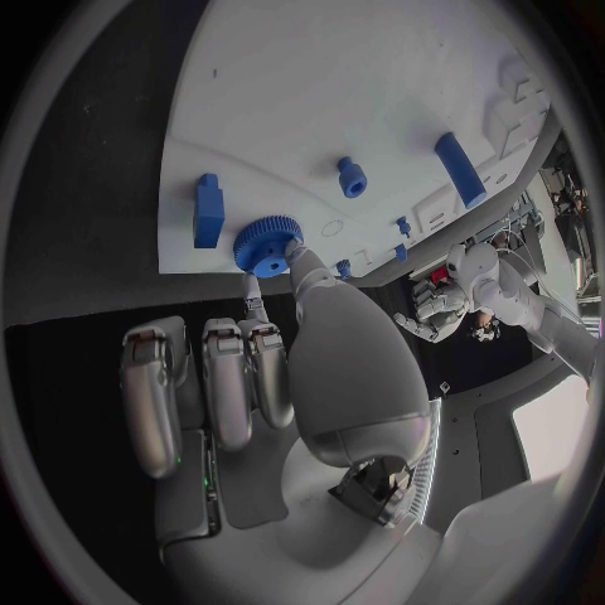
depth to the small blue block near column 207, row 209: 7 centimeters
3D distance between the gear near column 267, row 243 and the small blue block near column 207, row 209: 7 centimeters
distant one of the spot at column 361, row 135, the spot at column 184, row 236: The spot at column 184, row 236
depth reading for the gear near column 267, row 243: 13 centimeters
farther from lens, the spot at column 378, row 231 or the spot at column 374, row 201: The spot at column 378, row 231
